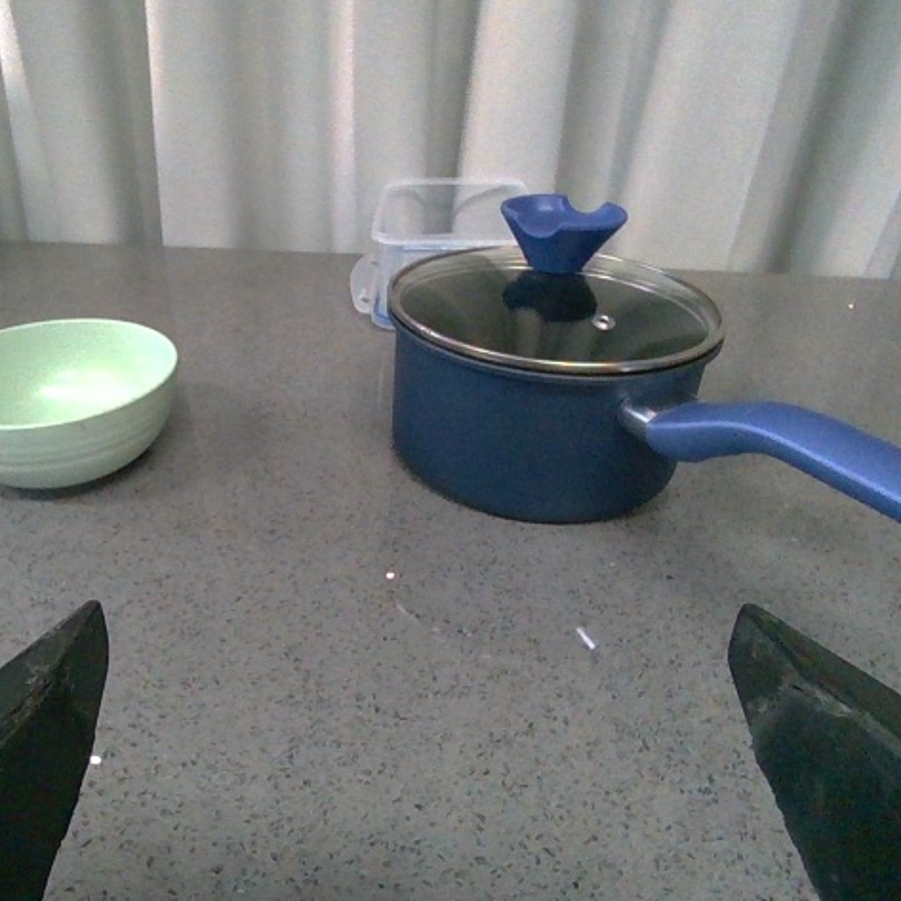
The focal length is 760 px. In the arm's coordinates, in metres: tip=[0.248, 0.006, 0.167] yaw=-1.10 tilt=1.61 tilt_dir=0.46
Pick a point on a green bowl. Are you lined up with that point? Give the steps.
Green bowl: pixel (46, 399)
Spot straight below the gripper: below the picture
Error right in the picture ≈ -0.190 m
Error up in the picture ≈ 0.347 m
Picture right, in the arm's axes = (cos(yaw), sin(yaw)) = (cos(-1.10), sin(-1.10)) = (0.454, -0.891)
Picture up, in the arm's axes = (-sin(yaw), cos(yaw)) = (0.891, 0.454)
Move = error right × picture right + error up × picture up = -0.190 × (0.454, -0.891) + 0.347 × (0.891, 0.454) = (0.223, 0.327) m
New position = tip + move = (0.248, 0.006) + (0.223, 0.327) = (0.471, 0.333) m
Length of the move = √(0.223² + 0.327²) = 0.396 m
Lined up (within 0.02 m)? 0.396 ≥ 0.02, so no
